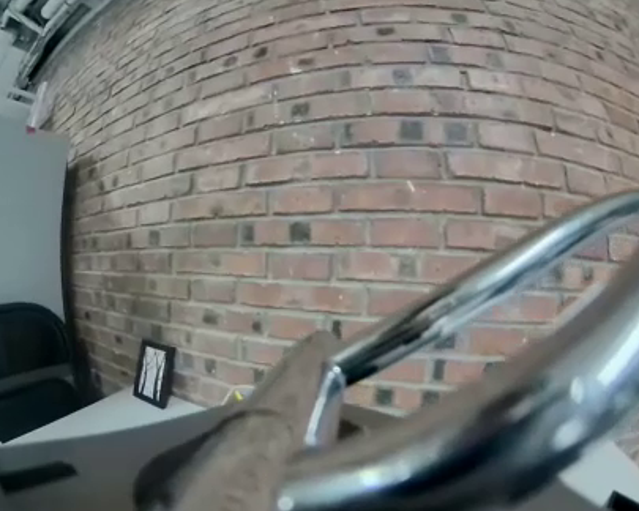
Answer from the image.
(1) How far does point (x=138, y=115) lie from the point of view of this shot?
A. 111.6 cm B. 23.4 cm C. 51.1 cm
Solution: C
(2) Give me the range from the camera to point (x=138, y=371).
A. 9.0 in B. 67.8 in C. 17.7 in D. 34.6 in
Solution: C
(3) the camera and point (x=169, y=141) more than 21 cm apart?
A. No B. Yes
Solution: B
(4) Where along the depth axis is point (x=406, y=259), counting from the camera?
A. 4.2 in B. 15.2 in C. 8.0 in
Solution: B
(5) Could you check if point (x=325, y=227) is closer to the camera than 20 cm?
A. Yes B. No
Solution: B
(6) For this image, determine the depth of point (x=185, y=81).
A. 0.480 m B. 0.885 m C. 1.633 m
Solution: A
